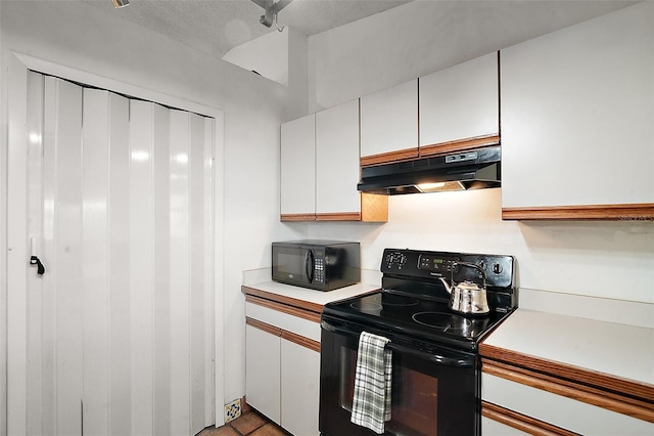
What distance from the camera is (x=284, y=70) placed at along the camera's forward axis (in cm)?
258

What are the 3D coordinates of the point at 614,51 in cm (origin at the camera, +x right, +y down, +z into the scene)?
(109, -63, 119)

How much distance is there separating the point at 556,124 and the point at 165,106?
2.03m

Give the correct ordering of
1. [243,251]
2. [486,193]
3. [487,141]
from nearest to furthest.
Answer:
[487,141], [486,193], [243,251]

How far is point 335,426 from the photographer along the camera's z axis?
1.58 meters

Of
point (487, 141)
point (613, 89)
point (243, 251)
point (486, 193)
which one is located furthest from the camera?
point (243, 251)

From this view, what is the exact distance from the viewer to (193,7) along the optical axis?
2186 mm

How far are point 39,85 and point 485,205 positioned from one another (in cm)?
232

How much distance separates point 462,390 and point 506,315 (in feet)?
1.69

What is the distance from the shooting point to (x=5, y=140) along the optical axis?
1365 millimetres

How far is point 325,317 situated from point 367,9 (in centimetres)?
216

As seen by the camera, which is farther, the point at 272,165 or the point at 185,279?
the point at 272,165

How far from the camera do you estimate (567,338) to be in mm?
1219

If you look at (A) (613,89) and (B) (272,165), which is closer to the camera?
(A) (613,89)

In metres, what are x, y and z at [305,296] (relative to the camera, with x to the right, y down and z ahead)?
(-0.13, 0.47, 1.91)

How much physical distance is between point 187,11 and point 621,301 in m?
3.03

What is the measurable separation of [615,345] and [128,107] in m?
2.47

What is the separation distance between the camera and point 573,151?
4.18 ft

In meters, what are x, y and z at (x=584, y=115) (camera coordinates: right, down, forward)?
(1.02, -0.41, 1.25)

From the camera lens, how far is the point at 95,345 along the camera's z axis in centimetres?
163

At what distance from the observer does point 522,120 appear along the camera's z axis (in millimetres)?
1388

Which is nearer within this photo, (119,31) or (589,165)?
(589,165)

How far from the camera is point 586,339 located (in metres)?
1.21
